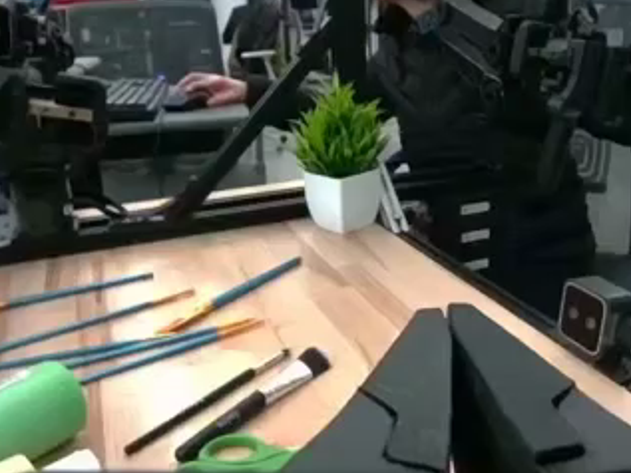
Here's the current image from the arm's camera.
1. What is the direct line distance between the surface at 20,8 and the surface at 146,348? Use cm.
28.7
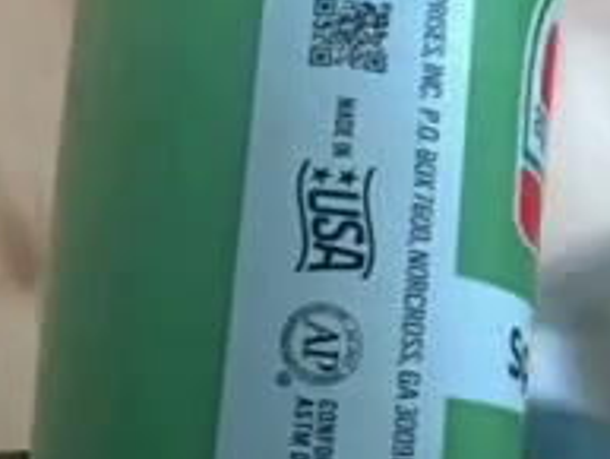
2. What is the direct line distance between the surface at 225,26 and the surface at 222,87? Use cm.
0.5
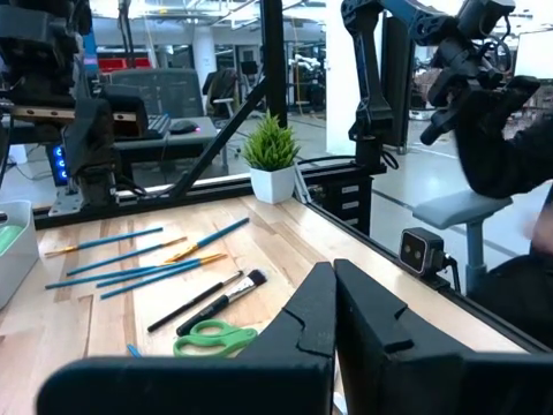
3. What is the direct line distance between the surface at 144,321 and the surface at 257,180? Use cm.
39.3
